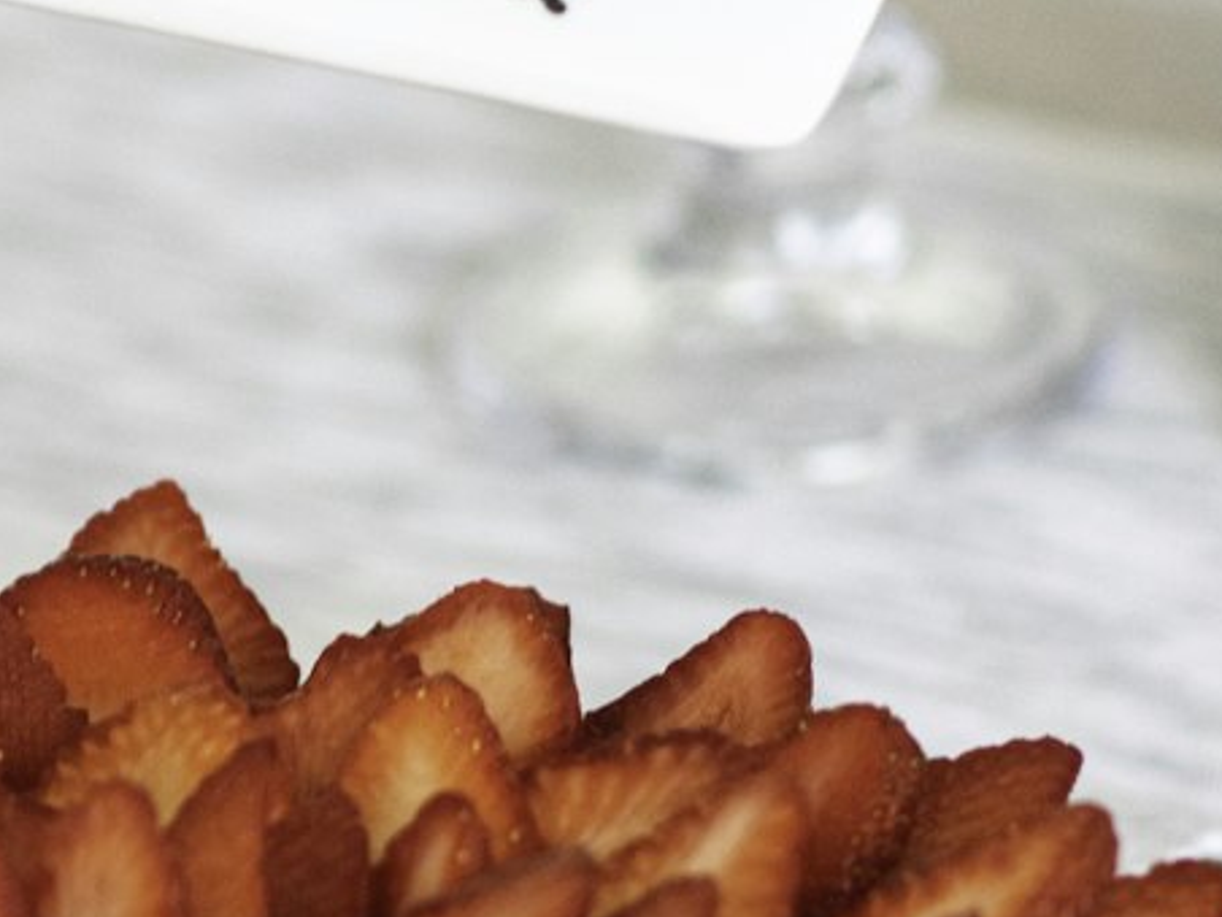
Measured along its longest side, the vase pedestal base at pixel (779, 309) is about 9.0 cm.
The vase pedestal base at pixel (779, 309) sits 101.9 cm from the camera.
